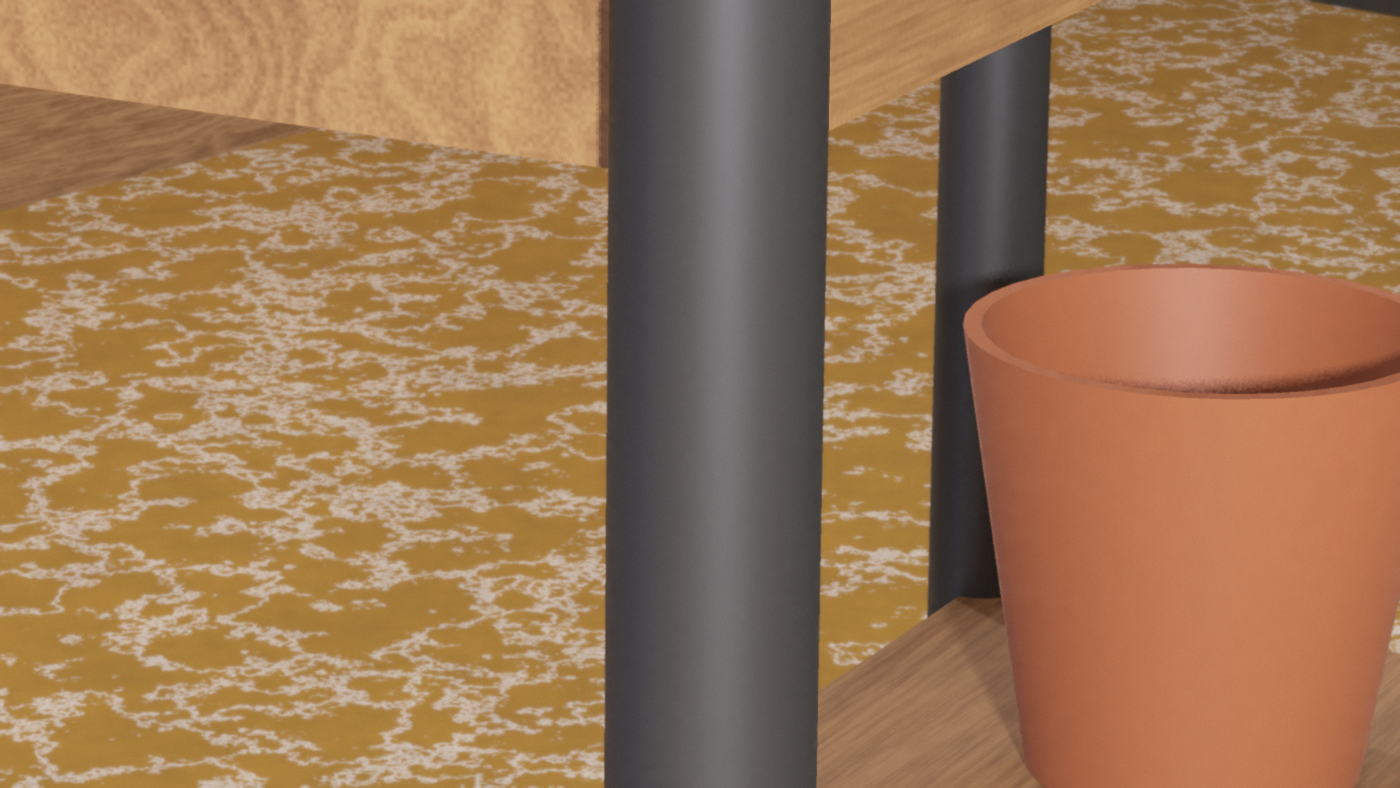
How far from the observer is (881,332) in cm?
439.0

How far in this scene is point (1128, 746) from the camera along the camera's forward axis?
2.961ft

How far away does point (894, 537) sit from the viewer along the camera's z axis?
388.8 cm

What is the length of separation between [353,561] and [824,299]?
10.943ft

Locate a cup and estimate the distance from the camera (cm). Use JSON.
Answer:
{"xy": [1192, 519], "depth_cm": 88.1}

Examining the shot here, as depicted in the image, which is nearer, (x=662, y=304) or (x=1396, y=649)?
(x=662, y=304)

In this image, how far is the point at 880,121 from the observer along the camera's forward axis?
5064 mm

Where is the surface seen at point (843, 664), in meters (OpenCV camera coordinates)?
(0.095, 0.179, 3.629)

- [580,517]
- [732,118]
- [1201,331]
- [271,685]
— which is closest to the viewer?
[732,118]

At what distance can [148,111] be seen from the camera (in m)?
4.836

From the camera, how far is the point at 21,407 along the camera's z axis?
4166mm

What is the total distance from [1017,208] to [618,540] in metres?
0.498

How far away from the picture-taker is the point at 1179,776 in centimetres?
90.2

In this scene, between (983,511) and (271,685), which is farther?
(271,685)

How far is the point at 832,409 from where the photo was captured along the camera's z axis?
418.5 cm

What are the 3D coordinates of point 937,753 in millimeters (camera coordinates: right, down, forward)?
(40, 61, 936)

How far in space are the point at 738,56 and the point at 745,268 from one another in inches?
0.77
